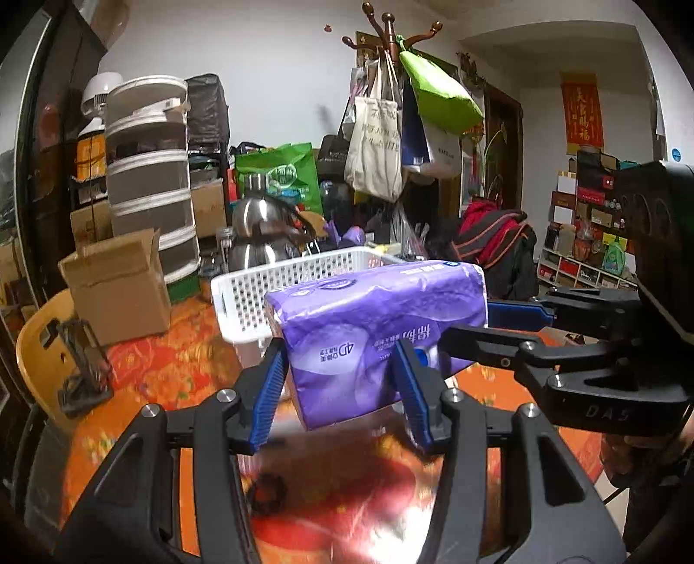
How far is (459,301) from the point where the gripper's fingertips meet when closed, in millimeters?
69

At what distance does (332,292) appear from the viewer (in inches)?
4.74

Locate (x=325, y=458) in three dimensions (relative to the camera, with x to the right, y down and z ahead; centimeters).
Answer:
(-1.6, 20.3, 24.2)

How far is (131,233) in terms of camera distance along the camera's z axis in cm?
48.0

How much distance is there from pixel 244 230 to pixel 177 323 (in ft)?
0.841

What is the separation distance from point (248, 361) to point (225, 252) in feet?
1.532

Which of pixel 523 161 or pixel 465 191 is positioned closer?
pixel 465 191

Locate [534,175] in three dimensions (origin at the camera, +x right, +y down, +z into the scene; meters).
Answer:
(2.308, -1.171, 2.388)

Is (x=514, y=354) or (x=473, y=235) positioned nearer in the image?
(x=514, y=354)

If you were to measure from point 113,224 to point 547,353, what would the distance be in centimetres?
76.0

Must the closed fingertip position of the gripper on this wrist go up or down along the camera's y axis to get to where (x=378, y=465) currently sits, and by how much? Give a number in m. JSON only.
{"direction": "down", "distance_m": 0.171}

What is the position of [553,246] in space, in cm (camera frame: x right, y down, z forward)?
(221.9, -29.0, 211.5)

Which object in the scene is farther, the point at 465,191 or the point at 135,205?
the point at 465,191

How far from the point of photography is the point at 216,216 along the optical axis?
3.218ft

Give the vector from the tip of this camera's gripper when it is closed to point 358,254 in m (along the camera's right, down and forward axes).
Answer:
(0.035, -0.075, 0.403)

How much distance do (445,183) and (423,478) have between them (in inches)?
88.57

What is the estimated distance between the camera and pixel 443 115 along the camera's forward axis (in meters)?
0.749

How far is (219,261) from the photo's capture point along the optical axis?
2.073 feet

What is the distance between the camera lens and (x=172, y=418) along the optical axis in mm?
64

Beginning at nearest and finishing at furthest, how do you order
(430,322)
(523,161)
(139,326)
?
(430,322) → (139,326) → (523,161)

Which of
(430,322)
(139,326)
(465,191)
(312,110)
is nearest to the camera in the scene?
(430,322)

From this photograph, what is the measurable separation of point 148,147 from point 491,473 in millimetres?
915

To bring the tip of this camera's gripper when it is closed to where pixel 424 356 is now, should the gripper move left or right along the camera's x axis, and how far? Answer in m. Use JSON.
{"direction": "right", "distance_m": 0.044}

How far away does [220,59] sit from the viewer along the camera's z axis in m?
1.035

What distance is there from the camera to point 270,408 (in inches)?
3.30

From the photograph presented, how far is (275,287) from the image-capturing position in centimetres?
47.0

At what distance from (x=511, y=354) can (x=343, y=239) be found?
2.262ft
